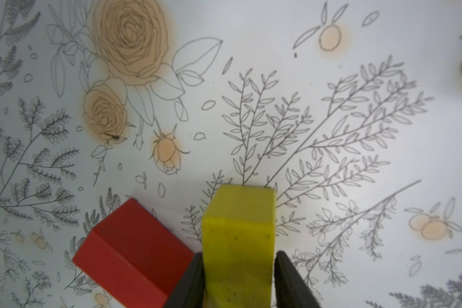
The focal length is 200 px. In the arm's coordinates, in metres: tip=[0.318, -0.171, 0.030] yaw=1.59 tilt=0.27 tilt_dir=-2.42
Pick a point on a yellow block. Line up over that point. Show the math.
Yellow block: at (240, 218)
Spot straight below the gripper: (237, 261)
Error right in the picture ≈ 0.004 m
Error up in the picture ≈ 0.029 m
Picture right, in the arm's axes = (cos(yaw), sin(yaw)) = (cos(1.59), sin(1.59)) = (-0.019, 1.000)
Picture up, in the arm's axes = (-sin(yaw), cos(yaw)) = (-1.000, -0.019)
Move = error right × picture right + error up × picture up = 0.004 × (-0.019, 1.000) + 0.029 × (-1.000, -0.019) = (-0.029, 0.003) m
New position = tip + move = (0.318, -0.171) + (-0.029, 0.003) = (0.289, -0.168) m
Distance to move = √((-0.029)² + 0.003²) = 0.029 m
Already lined up (within 0.02 m)? 0.029 ≥ 0.02, so no
